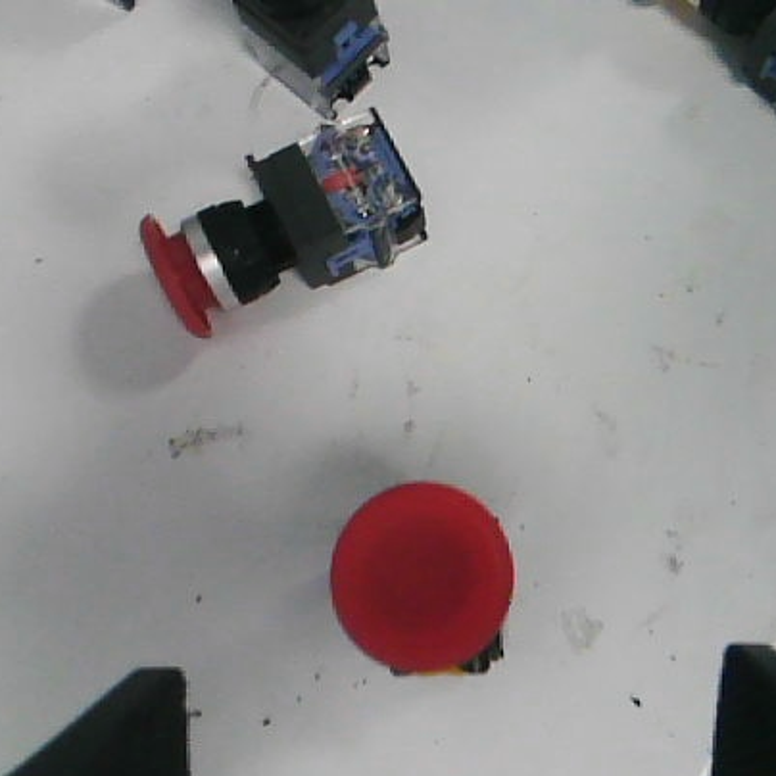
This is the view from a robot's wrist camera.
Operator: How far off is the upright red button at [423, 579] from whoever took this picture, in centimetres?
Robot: about 19.2cm
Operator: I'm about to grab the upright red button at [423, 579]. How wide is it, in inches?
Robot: about 1.5in
